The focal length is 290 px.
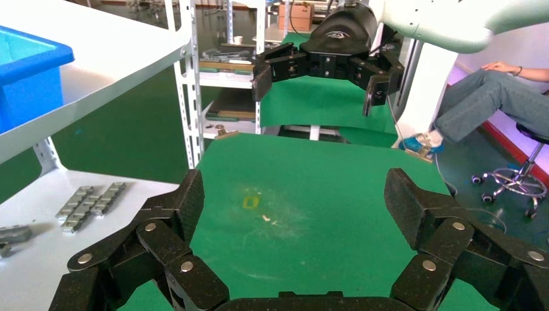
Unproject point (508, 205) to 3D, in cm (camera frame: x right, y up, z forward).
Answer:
(163.0, -35.0, 198.6)

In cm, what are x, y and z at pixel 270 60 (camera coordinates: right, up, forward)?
(-0.4, 10.3, 31.3)

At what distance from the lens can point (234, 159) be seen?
720 mm

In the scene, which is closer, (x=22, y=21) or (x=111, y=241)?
(x=111, y=241)

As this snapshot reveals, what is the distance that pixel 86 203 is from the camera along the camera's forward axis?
0.714m

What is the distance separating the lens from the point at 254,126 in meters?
1.939

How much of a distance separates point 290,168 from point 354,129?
84.4 centimetres

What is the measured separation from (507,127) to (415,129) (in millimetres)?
1339

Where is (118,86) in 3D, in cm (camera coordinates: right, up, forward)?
(-21.6, 9.6, 39.5)

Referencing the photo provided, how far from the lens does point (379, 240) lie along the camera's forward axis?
0.531 metres

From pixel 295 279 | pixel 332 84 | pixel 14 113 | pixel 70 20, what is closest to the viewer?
pixel 14 113

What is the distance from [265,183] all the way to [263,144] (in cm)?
16.5

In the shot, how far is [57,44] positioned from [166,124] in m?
2.383

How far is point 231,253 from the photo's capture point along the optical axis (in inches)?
19.14

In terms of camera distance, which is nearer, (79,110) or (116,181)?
(79,110)

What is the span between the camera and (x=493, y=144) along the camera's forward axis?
8.852 ft

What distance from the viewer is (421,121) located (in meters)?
1.938

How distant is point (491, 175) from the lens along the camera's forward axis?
216.1cm

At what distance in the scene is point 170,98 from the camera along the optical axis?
9.931 feet

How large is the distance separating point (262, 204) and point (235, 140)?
26.7 cm

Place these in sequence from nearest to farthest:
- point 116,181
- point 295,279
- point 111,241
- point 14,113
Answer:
point 111,241 < point 14,113 < point 295,279 < point 116,181

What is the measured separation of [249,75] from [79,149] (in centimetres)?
149.3

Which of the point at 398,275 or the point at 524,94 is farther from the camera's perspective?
the point at 524,94
